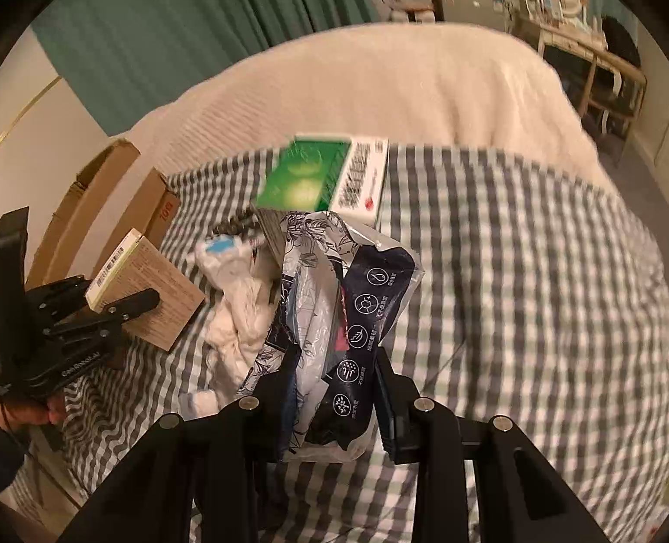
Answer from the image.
Relative to the camera, the spot at pixel x=373, y=252 sits at a depth of 4 in.
Of the pair the spot at pixel x=399, y=440 and the spot at pixel x=370, y=374, the one farther out is the spot at pixel x=370, y=374.
As far as I can tell, the spot at pixel x=407, y=160 is 10 in from the camera.
Looking through the camera, the spot at pixel x=183, y=367 is about 9 in away.
The scene depth at the spot at pixel x=384, y=289 is 4 in.
The picture puts the spot at pixel x=349, y=331 at a depth of 4 in.
Between the spot at pixel x=373, y=252 and the spot at pixel x=399, y=440, the distance is 3 in.
